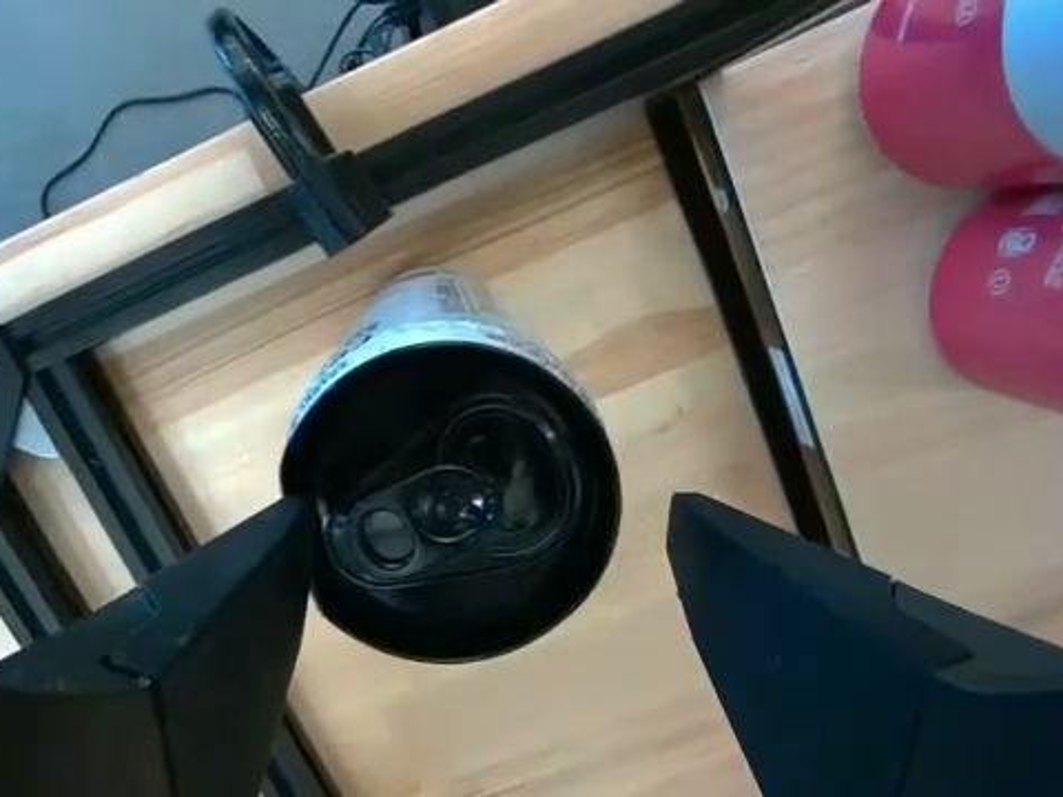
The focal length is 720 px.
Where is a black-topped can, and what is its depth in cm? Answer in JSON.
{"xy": [450, 454], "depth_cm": 10.9}
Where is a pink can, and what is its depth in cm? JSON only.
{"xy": [995, 76], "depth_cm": 15.4}
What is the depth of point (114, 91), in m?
1.012
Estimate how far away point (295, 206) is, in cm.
22.8
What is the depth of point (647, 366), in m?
0.262
